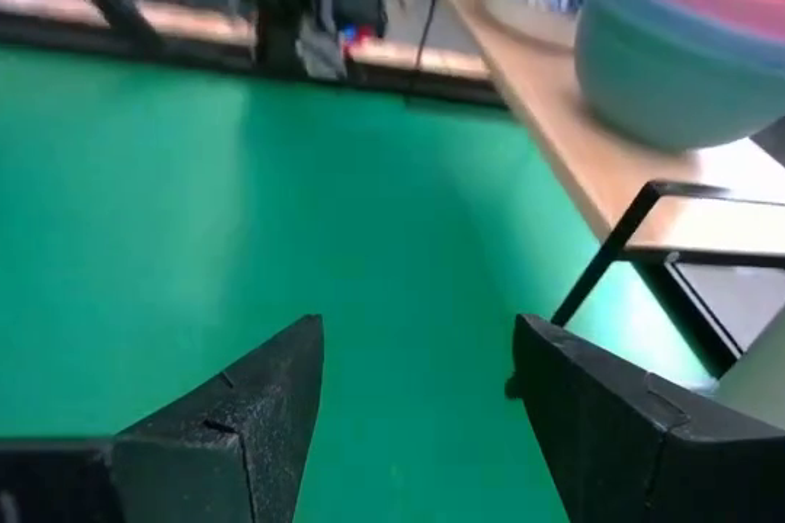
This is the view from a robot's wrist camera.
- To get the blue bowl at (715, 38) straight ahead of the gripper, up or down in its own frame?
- up
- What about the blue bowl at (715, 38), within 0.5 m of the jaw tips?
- yes
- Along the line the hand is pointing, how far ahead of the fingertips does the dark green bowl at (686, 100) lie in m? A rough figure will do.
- 0.18 m
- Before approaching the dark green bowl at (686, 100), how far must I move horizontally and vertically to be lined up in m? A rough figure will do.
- 0.16 m right and 0.05 m up
